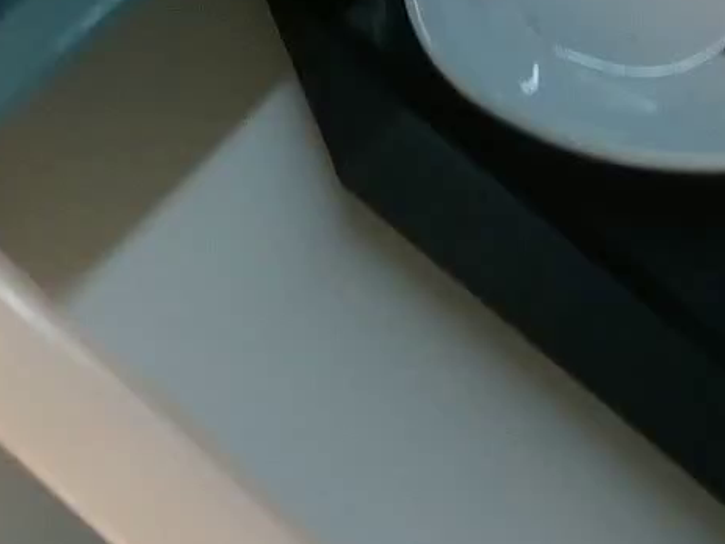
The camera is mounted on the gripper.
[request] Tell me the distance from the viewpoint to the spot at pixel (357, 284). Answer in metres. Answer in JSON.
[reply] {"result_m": 0.36}
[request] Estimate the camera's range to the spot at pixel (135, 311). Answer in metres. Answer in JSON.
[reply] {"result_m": 0.36}
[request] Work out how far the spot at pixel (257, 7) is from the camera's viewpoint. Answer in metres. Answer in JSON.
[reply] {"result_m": 0.37}
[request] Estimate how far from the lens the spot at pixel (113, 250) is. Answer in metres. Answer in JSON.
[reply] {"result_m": 0.36}
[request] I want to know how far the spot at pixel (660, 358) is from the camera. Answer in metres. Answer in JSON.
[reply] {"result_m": 0.33}
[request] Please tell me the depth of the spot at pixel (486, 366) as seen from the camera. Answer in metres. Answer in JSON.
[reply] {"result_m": 0.36}
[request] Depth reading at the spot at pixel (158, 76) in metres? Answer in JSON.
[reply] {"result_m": 0.36}
